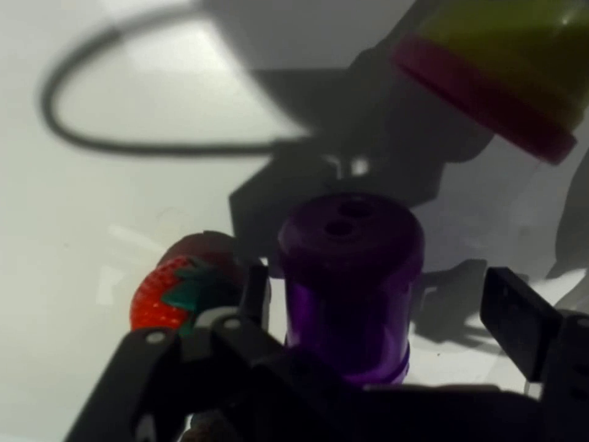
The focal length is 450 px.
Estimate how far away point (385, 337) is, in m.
0.138
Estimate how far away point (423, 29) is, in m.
0.106
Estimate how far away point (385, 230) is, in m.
0.132
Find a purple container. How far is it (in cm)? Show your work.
Pixel: (350, 237)
Edges: (286, 289), (410, 289)
Span in the image = 410 - 286 = 124 px
Actual span ~ 3.7 cm
Distance = focal length * actual span / span in the image = 450 * 3.7 / 124 = 13.4 cm
